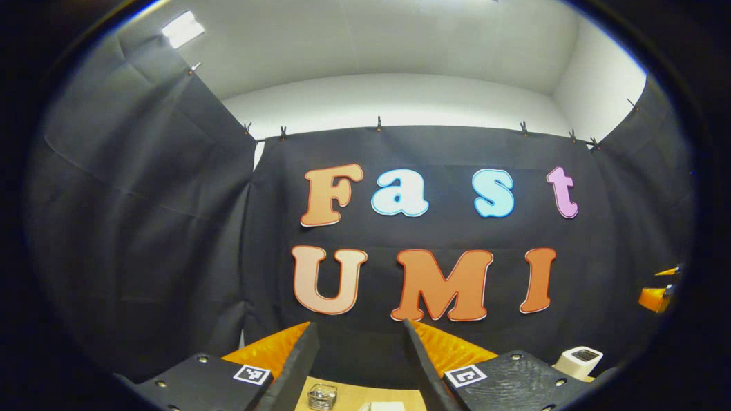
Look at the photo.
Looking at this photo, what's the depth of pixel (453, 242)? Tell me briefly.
Approximately 751 millimeters.

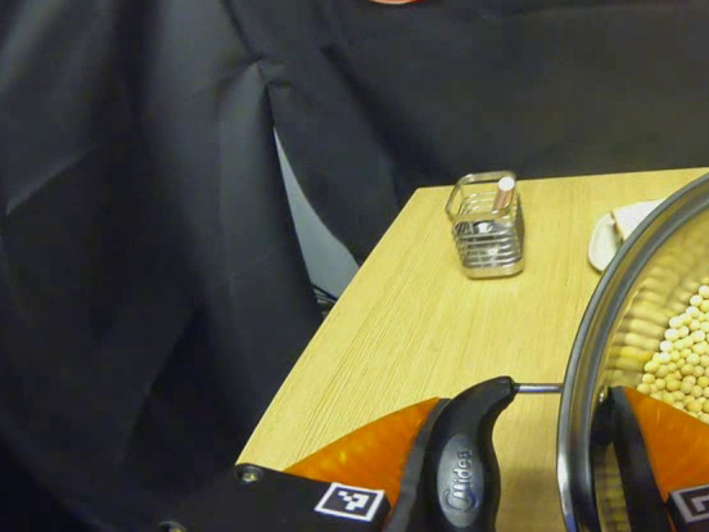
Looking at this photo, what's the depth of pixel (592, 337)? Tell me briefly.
Approximately 113 millimeters.

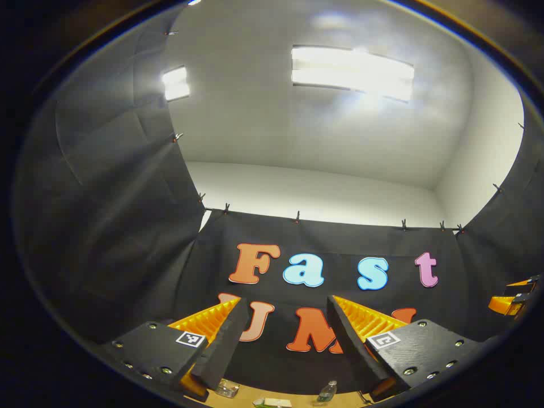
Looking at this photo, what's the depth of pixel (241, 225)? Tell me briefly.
Approximately 951 millimeters.

